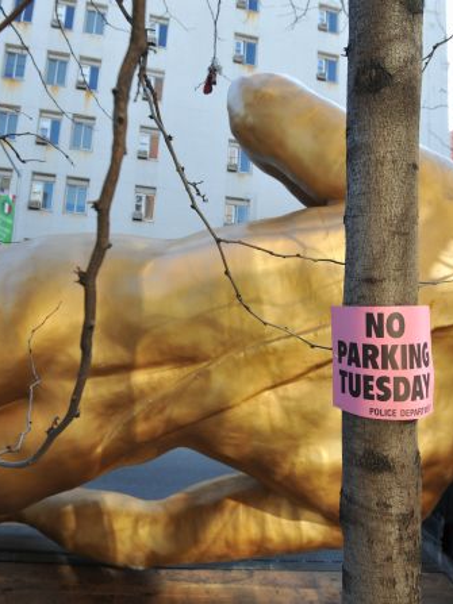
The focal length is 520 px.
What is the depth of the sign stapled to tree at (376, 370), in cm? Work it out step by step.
Endpoints: (383, 306), (383, 420)
Actual size ≈ 22.1 cm
Size in the image = 420 - 306 = 114 px
Depth = focal length × actual size / size in the image = 520 × 22.1 / 114 = 100.8 cm
